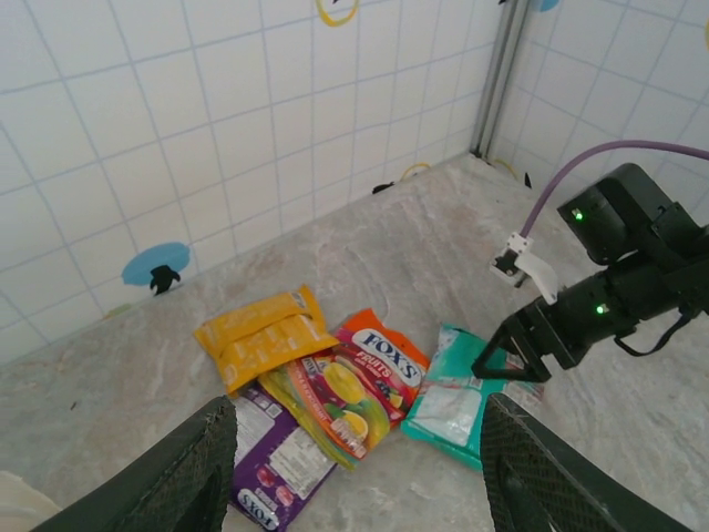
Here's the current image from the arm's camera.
To shift a digital zoom from framing the orange packet located at (x=277, y=329) to framing the teal packet located at (x=444, y=418), which horizontal direction must the view pan in the image, right or left?
[A] right [B] left
Answer:
A
If the orange packet located at (x=277, y=329) were nudged slightly leftward in the image, would it get farther sideways from the teal packet located at (x=444, y=418)?
[A] yes [B] no
Answer:
A
